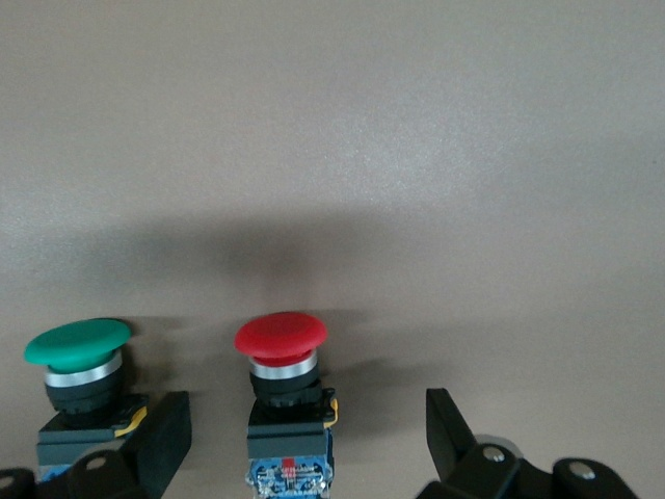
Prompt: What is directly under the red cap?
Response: A silver ring

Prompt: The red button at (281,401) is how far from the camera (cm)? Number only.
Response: 16.9

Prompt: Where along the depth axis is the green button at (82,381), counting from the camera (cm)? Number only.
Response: 16.5

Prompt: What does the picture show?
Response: A green and a red mushroom-head push button on a plain grey surface, with black gripper parts at the bottom edge.

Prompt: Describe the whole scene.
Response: Two mushroom-shaped push buttons, one green and one red, stand near the bottom of the view on a plain grey surface. Each has a silver ring and a black collar above a dark body, and the red one has a blue translucent part below. Black gripper parts show at the lower left and lower right, and soft shadows fall on the surface.

